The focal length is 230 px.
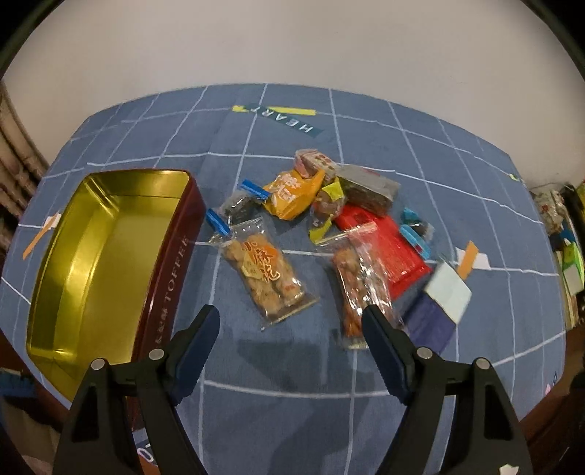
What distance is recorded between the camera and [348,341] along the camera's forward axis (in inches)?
6.86

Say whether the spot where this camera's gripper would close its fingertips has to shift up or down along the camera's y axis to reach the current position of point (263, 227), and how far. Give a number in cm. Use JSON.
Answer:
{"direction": "up", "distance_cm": 5.5}

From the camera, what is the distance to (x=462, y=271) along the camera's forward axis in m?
0.207

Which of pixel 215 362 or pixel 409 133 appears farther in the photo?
pixel 409 133

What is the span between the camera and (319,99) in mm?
341

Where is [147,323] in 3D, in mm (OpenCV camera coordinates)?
(-102, 53, 130)

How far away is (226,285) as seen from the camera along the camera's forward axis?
0.625 feet

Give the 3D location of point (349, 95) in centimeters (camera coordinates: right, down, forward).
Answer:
(11.5, -30.3, 36.0)

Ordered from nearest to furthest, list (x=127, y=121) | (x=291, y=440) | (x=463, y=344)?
(x=291, y=440) < (x=463, y=344) < (x=127, y=121)

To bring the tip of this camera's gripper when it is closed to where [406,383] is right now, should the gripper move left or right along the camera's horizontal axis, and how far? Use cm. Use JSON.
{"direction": "right", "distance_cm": 3.9}

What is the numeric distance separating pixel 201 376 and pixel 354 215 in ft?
0.667

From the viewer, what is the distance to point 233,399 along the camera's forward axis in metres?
0.148

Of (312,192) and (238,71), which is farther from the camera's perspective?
(238,71)

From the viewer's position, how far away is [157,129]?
293 millimetres

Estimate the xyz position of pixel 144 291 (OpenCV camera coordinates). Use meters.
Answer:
(-0.143, 0.041, 0.183)

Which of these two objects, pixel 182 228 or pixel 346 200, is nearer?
pixel 182 228

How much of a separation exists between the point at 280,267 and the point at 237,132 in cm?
22.0

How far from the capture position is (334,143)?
0.927 ft

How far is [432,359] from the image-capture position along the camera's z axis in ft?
0.211

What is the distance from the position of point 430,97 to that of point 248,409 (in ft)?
1.936

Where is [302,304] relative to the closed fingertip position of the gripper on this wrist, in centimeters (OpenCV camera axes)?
(1.0, 1.2, 5.4)

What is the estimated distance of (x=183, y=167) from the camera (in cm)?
25.1

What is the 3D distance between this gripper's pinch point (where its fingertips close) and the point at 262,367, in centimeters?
7.2

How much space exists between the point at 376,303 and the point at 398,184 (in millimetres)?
124

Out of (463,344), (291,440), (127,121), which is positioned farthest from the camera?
(127,121)

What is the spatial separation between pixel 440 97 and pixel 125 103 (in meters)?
0.734

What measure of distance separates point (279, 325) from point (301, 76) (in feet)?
1.429
